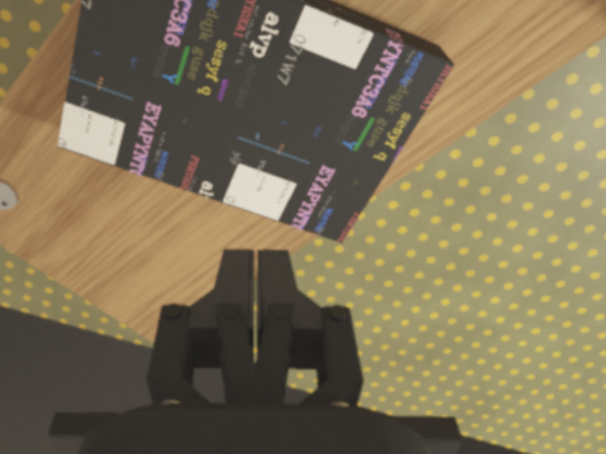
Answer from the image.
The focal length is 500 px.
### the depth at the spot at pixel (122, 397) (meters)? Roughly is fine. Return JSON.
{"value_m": 1.89}

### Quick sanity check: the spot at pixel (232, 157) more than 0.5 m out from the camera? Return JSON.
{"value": false}

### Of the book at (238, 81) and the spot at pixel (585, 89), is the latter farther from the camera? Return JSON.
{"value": true}

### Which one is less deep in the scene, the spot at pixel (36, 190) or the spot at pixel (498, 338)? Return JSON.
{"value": "spot at pixel (36, 190)"}

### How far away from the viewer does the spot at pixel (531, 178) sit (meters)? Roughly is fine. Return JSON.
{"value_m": 0.33}

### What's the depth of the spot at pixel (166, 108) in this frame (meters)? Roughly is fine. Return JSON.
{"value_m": 0.26}

